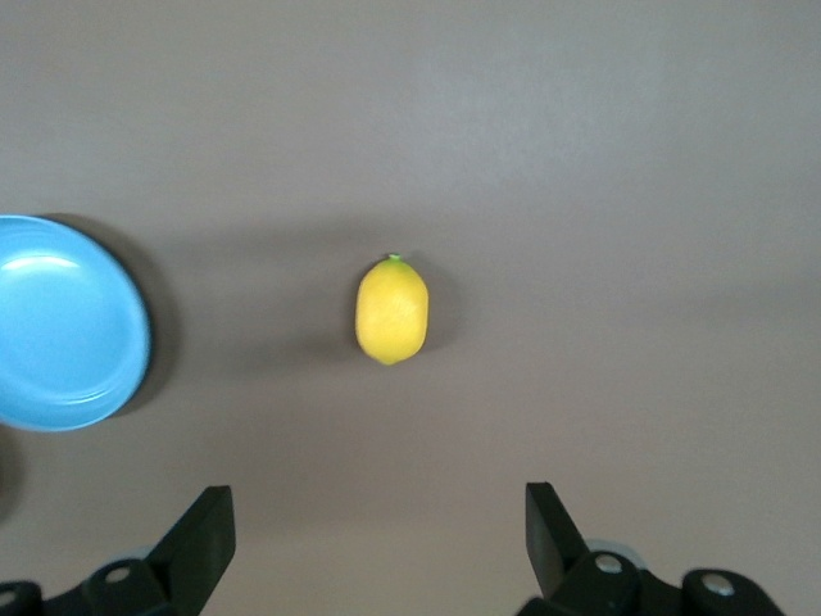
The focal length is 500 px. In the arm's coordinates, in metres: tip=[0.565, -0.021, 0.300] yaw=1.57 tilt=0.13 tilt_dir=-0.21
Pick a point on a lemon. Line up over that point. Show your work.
Lemon: pixel (391, 298)
Spot straight below the gripper: (405, 311)
Offset right in the picture: about -0.011 m
Offset up in the picture: about 0.011 m
Picture right, in the arm's axes = (cos(yaw), sin(yaw)) = (cos(1.57), sin(1.57)) = (0.001, 1.000)
Picture up, in the arm's axes = (-sin(yaw), cos(yaw)) = (-1.000, 0.001)
Move = offset right * picture right + offset up * picture up = -0.011 * (0.001, 1.000) + 0.011 * (-1.000, 0.001) = (-0.011, -0.011) m
Goal = tip + move = (0.565, -0.021) + (-0.011, -0.011) = (0.554, -0.032) m
Length of the move = sqrt((-0.011)^2 + (-0.011)^2) = 0.016 m
Lined up before the move (within 0.02 m)? 0.016 < 0.02, so yes
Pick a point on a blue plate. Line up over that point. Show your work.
Blue plate: pixel (75, 333)
Spot straight below the gripper: (405, 311)
Offset right in the picture: about -0.306 m
Offset up in the picture: about -0.026 m
Picture right, in the arm's axes = (cos(yaw), sin(yaw)) = (cos(1.57), sin(1.57)) = (0.001, 1.000)
Picture up, in the arm's axes = (-sin(yaw), cos(yaw)) = (-1.000, 0.001)
Move = offset right * picture right + offset up * picture up = -0.306 * (0.001, 1.000) + (-0.026) * (-1.000, 0.001) = (0.026, -0.306) m
Goal = tip + move = (0.565, -0.021) + (0.026, -0.306) = (0.591, -0.327) m
Length of the move = sqrt(0.026^2 + (-0.306)^2) = 0.307 m
Lined up before the move (within 0.02 m)? 0.307 >= 0.02, so no
